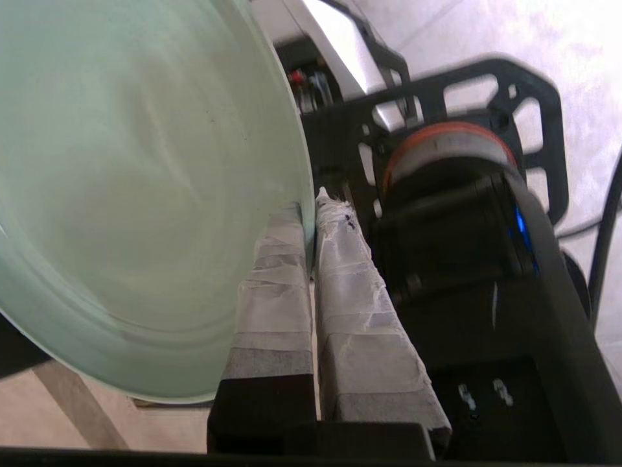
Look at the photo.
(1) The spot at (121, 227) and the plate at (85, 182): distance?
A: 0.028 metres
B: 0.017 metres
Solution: A
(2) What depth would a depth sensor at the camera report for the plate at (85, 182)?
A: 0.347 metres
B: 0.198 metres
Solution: B
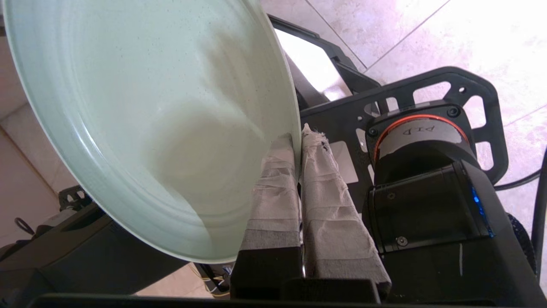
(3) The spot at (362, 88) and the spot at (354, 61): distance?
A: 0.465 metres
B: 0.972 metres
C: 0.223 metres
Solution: C
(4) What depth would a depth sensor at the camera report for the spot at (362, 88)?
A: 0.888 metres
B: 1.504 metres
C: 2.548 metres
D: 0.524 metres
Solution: D
